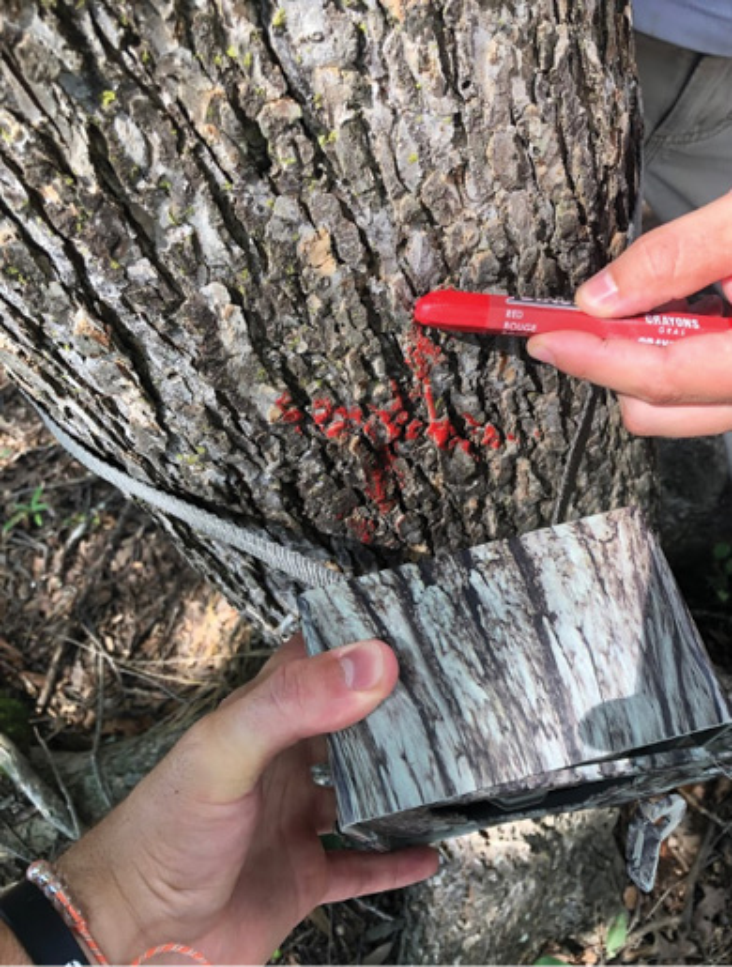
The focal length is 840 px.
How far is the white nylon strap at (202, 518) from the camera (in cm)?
27.7
